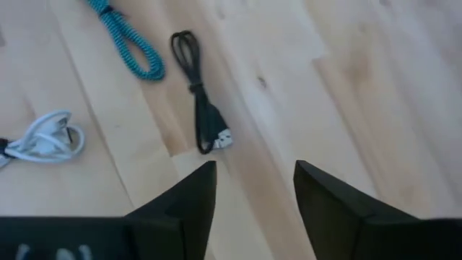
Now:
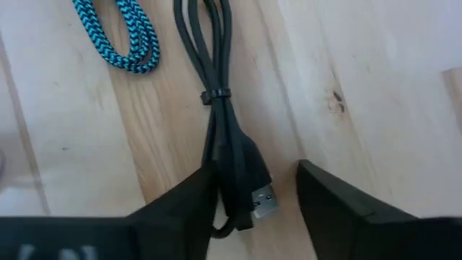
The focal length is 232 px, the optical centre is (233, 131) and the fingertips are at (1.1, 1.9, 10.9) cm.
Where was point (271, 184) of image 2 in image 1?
[229, 130]
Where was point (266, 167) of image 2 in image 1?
[224, 120]
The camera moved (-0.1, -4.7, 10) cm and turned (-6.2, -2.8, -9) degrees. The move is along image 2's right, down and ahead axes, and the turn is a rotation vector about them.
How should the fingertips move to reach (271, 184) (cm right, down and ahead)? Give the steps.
Match in image 1: (229, 130)
Lens distortion: small
With the camera's turn undone = (229, 130) rotated by (6.2, 2.8, 9) degrees = (243, 105)
Disparity in y = 105 - 184 = -79 px
Pixels from centre = 105 - 131 = -26 px
Depth = (focal length * move down - pixels from centre * move ahead) / disparity = (232 * (-4.7) - (-26) * 10) / (-79) = (-1090.4 - (-260)) / (-79) = -830.4 / (-79) = 10.5 cm
Right of the camera = (x - centre x) * depth / focal length = (271 - 233) * 10.5 / 232 = 1.7 cm
Down from the camera = (y - centre y) * depth / focal length = (184 - 131) * 10.5 / 232 = 2.4 cm
From the fingertips = (right, down, depth) - fingertips = (1.7, 2.4, 10.5) - (1.1, 1.9, 10.9) = (0.6, 0.5, -0.4) cm
Is that point where the fingertips would close? yes
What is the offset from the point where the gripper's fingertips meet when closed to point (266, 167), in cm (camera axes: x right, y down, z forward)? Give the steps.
Match in image 1: (224, 120)
Lens distortion: small
With the camera's turn undone = (224, 120) rotated by (6.2, 2.8, 9) degrees = (239, 94)
Disparity in y = 94 - 167 = -73 px
Pixels from centre = 94 - 131 = -37 px
Depth = (focal length * move down - pixels from centre * move ahead) / disparity = (232 * (-4.7) - (-37) * 10) / (-73) = (-1090.4 - (-370)) / (-73) = -720.4 / (-73) = 9.9 cm
Right of the camera = (x - centre x) * depth / focal length = (266 - 233) * 9.9 / 232 = 1.4 cm
Down from the camera = (y - centre y) * depth / focal length = (167 - 131) * 9.9 / 232 = 1.5 cm
From the fingertips = (right, down, depth) - fingertips = (1.4, 1.5, 9.9) - (1.1, 1.9, 10.9) = (0.3, -0.4, -1.0) cm
Is that point where the fingertips would close? yes
